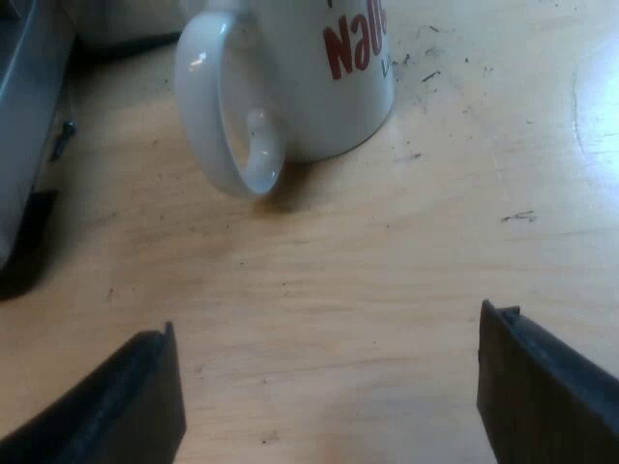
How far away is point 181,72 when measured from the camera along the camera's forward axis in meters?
0.20

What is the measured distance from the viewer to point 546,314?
203mm

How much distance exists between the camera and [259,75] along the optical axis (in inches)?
9.07

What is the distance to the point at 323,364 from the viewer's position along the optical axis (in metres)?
0.21

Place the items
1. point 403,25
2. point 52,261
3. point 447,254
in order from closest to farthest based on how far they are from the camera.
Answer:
point 447,254 → point 52,261 → point 403,25

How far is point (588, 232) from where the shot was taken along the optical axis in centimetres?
21.8

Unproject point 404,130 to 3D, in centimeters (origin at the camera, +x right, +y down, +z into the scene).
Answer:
(4.0, -5.2, 27.1)

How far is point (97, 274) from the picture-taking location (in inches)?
10.26

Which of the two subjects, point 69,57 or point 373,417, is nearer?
point 373,417

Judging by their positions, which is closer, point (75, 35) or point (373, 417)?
point (373, 417)

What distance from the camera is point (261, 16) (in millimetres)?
211

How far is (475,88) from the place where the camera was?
10.89 inches

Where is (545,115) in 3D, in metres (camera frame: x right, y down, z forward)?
(0.098, -0.055, 0.257)

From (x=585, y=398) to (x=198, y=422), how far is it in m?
0.16

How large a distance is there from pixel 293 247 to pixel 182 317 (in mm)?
53

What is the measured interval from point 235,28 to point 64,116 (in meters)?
0.17

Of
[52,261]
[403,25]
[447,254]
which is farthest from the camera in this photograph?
[403,25]

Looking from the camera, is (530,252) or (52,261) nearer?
(530,252)

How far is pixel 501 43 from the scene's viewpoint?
0.954 ft

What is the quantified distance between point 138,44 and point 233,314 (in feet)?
0.69

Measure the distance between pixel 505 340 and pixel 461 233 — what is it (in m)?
0.13

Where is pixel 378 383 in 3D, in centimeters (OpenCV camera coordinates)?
(2.1, 4.8, 20.2)

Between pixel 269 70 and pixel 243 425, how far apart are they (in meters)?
0.13
